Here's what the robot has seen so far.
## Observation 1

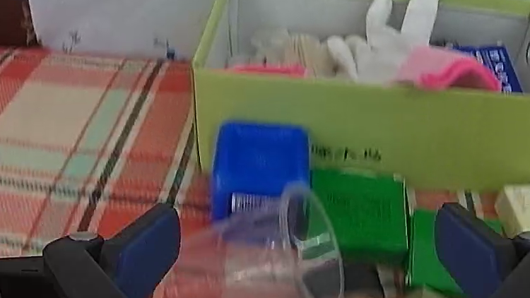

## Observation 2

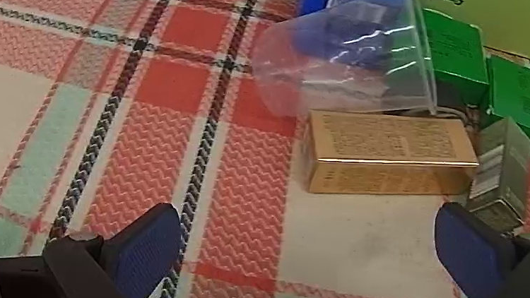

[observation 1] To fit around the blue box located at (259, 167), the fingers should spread six centimetres.
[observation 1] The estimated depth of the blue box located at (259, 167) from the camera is twenty-nine centimetres.
